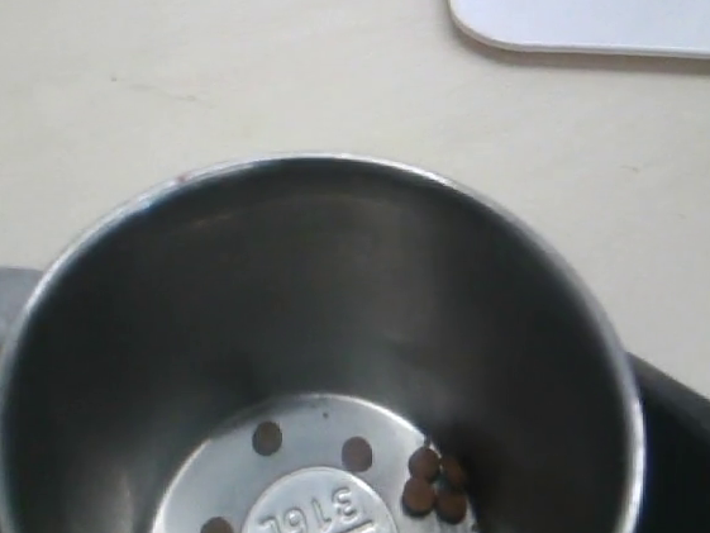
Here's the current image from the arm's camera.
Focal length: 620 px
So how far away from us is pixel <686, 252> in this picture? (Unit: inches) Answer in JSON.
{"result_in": 8.0}
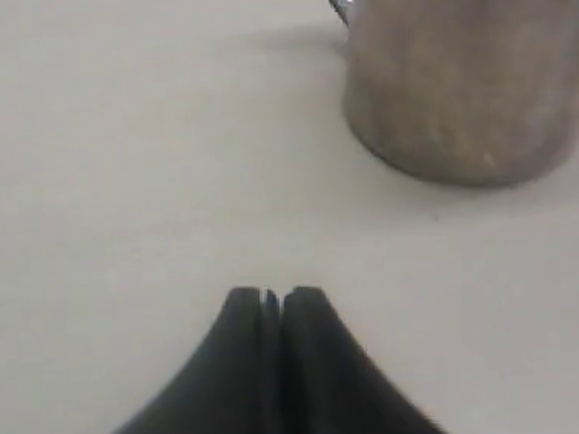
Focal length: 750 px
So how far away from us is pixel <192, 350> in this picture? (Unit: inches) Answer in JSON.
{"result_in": 7.7}
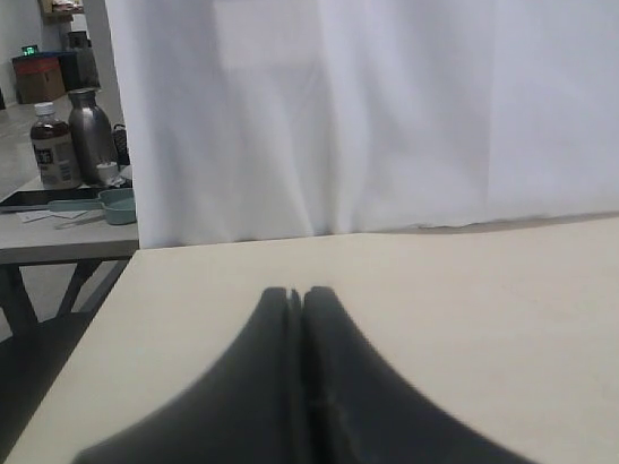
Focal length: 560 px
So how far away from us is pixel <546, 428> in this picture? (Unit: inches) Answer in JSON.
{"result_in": 15.8}
